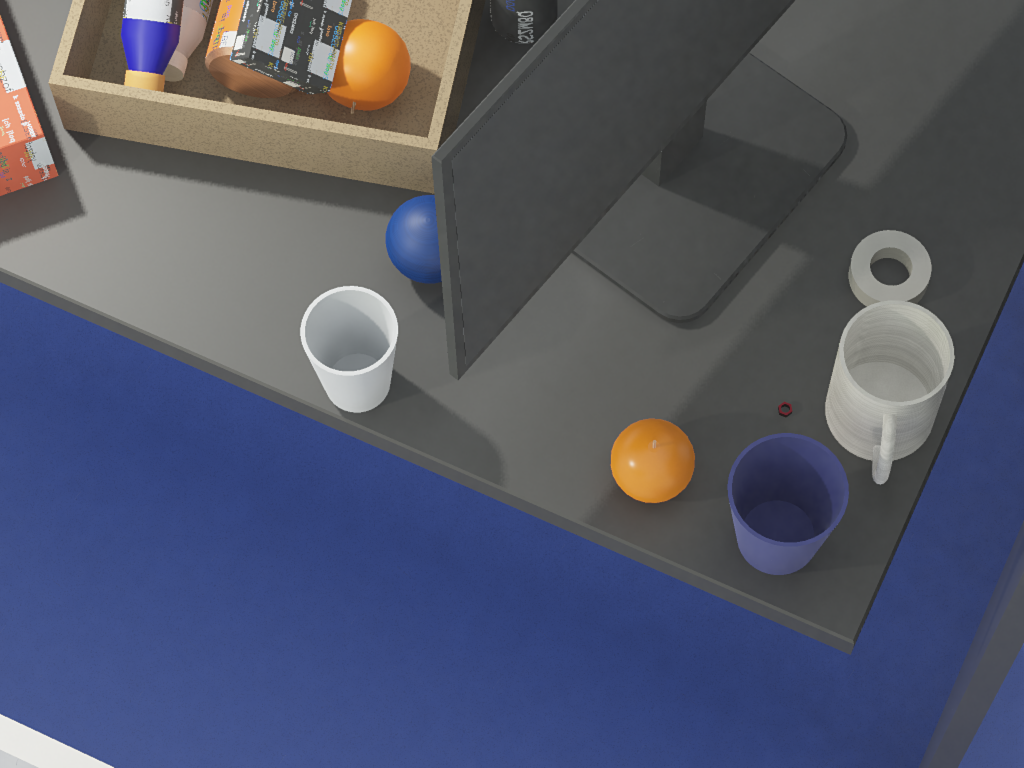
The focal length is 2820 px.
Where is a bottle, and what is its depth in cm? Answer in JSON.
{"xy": [150, 40], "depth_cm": 214.0}
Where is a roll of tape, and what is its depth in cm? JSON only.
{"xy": [898, 251], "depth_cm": 213.5}
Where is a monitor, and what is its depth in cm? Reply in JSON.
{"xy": [597, 140], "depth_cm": 192.0}
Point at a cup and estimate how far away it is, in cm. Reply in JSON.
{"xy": [351, 345], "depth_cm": 210.8}
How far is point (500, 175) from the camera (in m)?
1.793
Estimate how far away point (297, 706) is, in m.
2.750
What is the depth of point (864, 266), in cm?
212.6
